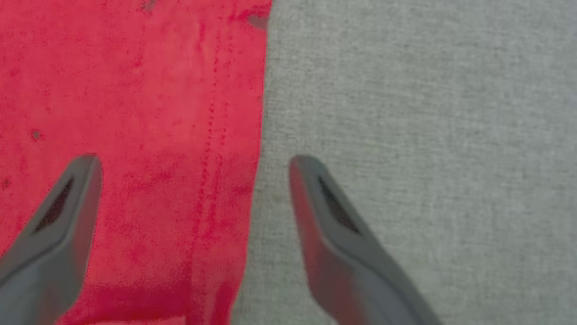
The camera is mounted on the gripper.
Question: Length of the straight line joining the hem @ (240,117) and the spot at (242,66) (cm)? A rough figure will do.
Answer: It's about 2 cm.

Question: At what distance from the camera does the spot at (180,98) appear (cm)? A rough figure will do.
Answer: Estimated at 16 cm.

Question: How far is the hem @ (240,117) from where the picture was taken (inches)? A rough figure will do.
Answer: It's about 6 in away.

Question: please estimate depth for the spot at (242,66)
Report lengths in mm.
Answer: 167 mm or so.

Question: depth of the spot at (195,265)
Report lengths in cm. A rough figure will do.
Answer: Its depth is about 15 cm.

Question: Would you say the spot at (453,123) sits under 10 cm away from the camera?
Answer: no

